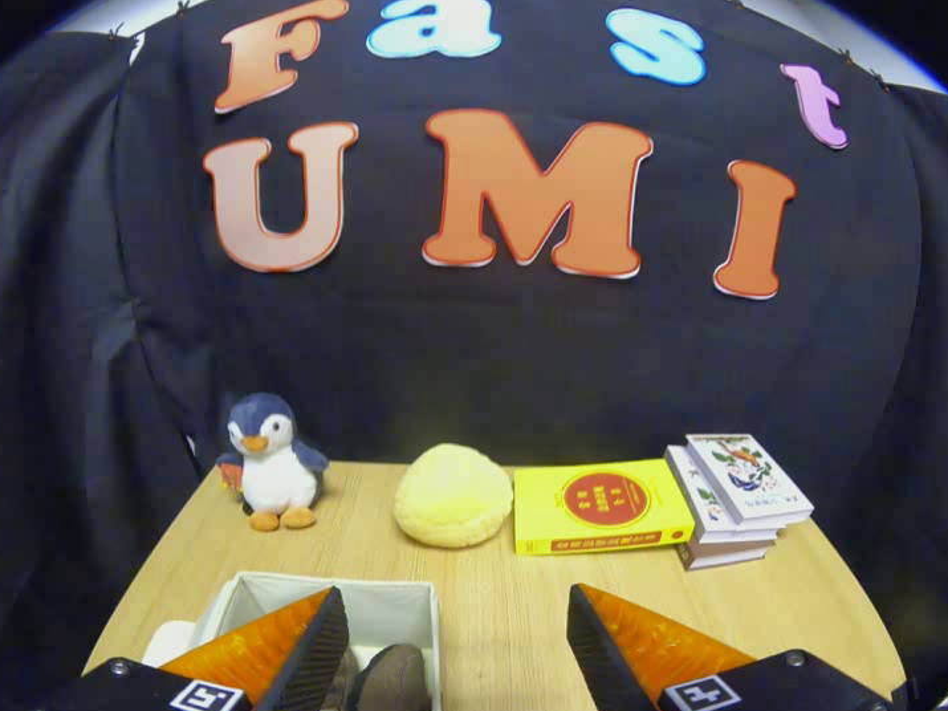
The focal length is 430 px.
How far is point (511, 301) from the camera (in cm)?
71.4
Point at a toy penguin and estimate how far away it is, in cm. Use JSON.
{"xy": [280, 472], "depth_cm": 59.6}
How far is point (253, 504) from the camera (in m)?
0.60
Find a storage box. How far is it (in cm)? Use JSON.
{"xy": [391, 605], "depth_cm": 36.0}
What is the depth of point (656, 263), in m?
0.65
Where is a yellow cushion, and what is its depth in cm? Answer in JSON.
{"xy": [456, 486], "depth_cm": 57.0}
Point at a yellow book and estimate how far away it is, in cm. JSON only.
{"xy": [610, 506], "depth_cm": 61.4}
